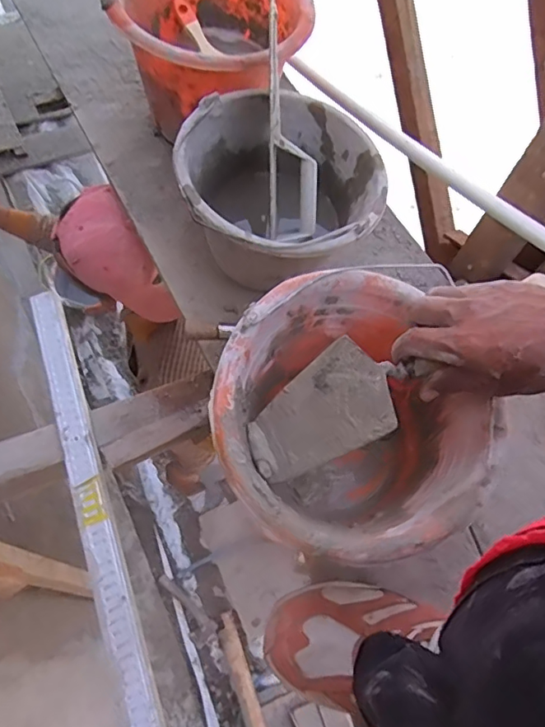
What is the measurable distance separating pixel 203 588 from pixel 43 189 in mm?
2007

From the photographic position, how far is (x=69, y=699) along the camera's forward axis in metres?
1.175

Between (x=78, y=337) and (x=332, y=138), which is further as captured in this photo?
(x=78, y=337)

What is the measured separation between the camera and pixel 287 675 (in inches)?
17.89

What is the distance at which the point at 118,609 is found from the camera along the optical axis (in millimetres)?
553

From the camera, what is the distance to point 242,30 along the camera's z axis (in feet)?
2.804

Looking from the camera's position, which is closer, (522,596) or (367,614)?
(522,596)

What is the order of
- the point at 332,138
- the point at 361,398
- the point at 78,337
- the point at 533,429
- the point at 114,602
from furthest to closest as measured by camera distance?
the point at 78,337 > the point at 332,138 > the point at 533,429 > the point at 114,602 > the point at 361,398

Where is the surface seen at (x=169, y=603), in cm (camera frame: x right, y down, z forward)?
(-41.6, 96.7, 209.6)

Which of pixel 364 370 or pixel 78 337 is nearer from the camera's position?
pixel 364 370

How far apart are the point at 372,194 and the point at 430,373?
0.294 m

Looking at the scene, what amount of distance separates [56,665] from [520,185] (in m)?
1.335

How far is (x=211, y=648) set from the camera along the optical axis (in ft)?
6.862

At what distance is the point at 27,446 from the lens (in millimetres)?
642

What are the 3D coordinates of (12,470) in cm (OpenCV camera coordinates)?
(-31.6, 13.0, 63.2)

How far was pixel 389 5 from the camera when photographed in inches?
32.10

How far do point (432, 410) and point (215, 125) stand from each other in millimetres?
446

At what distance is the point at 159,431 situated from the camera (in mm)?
613

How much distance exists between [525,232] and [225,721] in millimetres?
2136

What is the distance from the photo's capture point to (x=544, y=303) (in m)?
0.385

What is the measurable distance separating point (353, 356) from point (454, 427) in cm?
13.6

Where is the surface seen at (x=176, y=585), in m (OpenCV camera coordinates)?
(-0.391, 0.905, 2.122)

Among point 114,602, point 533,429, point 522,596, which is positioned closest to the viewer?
point 522,596
